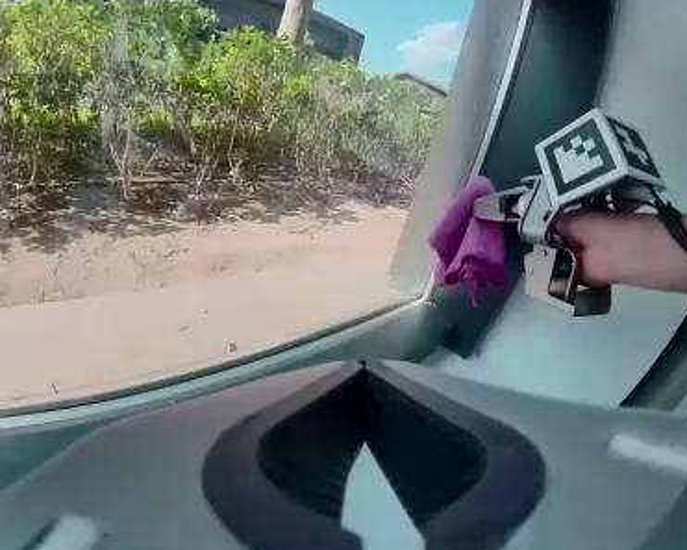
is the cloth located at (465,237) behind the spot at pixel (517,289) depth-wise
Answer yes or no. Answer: No
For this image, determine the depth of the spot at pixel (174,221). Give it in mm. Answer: 888mm
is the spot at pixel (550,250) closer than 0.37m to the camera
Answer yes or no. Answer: Yes
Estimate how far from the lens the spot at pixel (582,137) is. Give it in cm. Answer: 16cm
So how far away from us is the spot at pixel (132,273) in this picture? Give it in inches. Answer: 25in
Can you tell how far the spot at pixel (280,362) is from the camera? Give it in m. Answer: 0.31m
